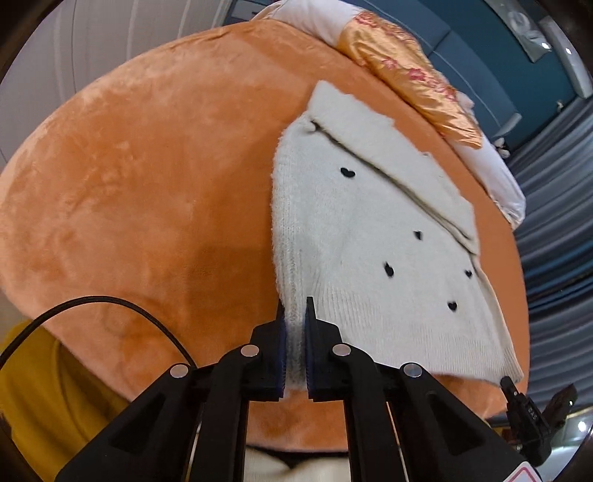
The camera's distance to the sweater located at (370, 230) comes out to 27.0 cm.
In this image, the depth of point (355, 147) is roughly 32.5 cm.
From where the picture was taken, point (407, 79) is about 62.8 cm away.
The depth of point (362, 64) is 65.2 cm.
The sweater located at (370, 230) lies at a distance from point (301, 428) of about 23.0 cm.
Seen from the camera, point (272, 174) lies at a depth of 22.4 cm.
